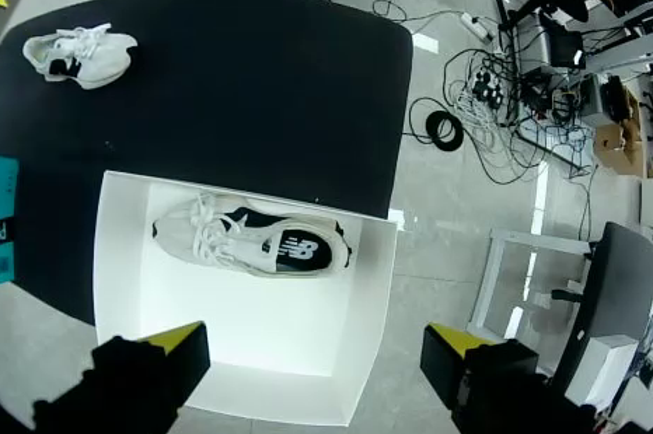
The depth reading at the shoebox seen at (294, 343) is 48.1cm.
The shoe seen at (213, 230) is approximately 8.4cm in width.
